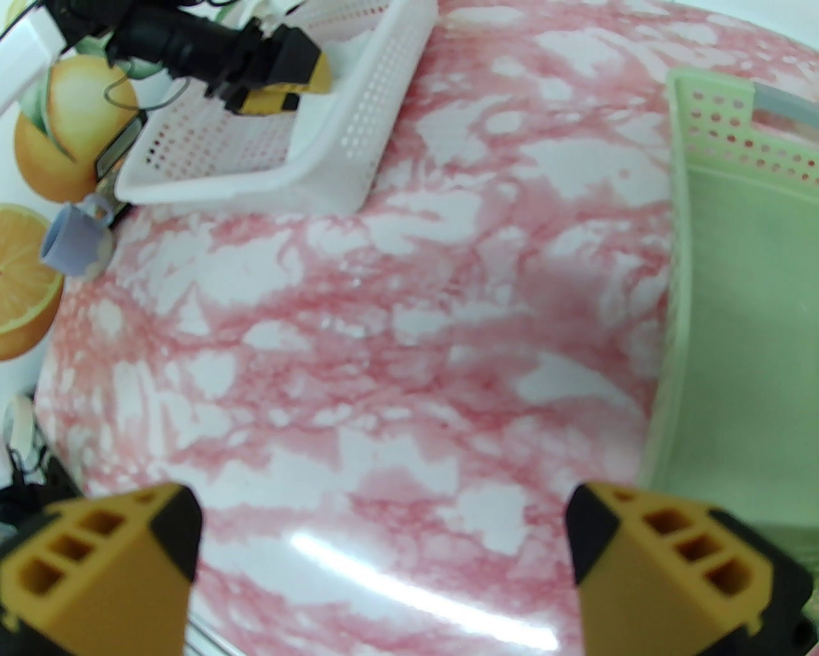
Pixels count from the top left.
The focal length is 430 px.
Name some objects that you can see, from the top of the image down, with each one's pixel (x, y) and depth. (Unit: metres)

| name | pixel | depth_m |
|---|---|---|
| white plastic basket | [192, 154] | 0.379 |
| light purple mug | [79, 242] | 0.436 |

